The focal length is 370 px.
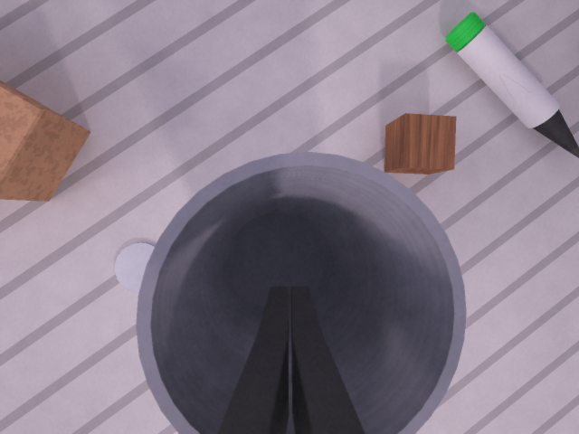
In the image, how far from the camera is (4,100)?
129mm

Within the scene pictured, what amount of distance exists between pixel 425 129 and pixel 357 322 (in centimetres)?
9.0

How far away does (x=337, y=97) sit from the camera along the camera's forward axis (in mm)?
183

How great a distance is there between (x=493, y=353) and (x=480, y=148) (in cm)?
10.8

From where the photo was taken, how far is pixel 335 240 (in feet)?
0.51

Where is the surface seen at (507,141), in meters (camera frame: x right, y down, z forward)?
(0.114, -0.039, 0.194)

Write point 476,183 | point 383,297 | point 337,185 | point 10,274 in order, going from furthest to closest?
point 476,183
point 10,274
point 383,297
point 337,185

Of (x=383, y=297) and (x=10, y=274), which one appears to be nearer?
(x=383, y=297)

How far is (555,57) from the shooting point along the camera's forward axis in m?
0.20

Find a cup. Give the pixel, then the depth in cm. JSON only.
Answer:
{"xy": [320, 243], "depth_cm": 18.0}

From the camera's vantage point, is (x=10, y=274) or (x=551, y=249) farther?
(x=551, y=249)

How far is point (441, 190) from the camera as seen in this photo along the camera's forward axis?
7.50 inches

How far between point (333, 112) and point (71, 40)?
4.92 inches

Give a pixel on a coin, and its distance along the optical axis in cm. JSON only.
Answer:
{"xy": [133, 265], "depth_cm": 17.2}

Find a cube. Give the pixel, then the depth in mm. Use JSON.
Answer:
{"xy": [420, 144], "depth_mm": 164}

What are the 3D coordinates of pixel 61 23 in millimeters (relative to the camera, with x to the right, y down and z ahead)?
(-103, -88, 169)

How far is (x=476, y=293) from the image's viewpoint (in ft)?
0.64

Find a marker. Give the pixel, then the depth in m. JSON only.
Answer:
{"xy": [510, 80], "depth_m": 0.178}

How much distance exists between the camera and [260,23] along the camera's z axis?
17.9cm

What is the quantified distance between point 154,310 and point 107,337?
0.374 feet

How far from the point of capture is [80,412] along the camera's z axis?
0.17 metres
